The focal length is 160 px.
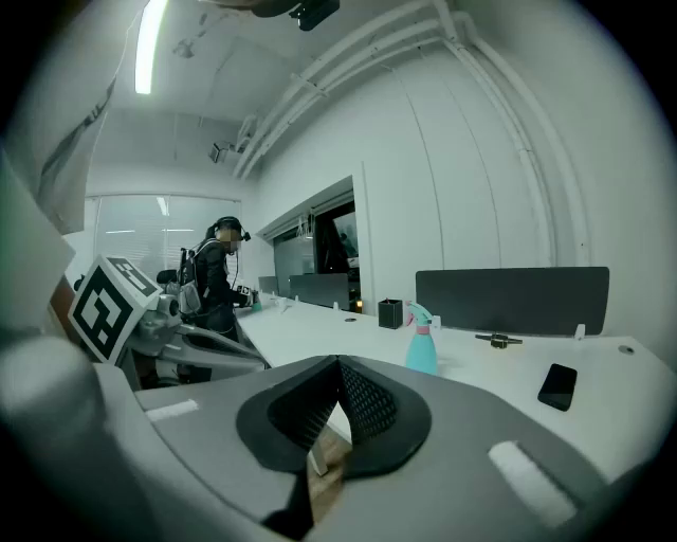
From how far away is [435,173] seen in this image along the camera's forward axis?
73.7 centimetres

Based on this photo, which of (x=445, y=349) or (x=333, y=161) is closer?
(x=445, y=349)

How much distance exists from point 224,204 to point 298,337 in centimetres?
245.7

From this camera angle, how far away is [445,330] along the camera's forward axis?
0.568 metres

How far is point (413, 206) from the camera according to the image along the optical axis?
33.55 inches

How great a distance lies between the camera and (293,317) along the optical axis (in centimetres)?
94.8

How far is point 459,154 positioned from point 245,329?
1483mm

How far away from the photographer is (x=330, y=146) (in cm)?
122.6

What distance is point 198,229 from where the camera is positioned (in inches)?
70.35

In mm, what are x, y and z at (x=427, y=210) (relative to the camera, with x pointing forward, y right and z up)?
(799, 497, 347)

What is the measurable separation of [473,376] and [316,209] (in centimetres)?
169.8

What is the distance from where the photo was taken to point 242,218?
2235mm

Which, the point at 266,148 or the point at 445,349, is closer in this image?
the point at 445,349

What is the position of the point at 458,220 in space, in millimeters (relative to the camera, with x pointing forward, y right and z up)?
(698, 619, 266)

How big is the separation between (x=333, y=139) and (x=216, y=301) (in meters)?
1.574

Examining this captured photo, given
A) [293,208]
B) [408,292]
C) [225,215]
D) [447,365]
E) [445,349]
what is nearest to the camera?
[447,365]

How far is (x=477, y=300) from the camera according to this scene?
0.482 m

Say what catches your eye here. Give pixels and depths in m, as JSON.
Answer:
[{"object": "bottle", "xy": [422, 344], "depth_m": 0.312}]
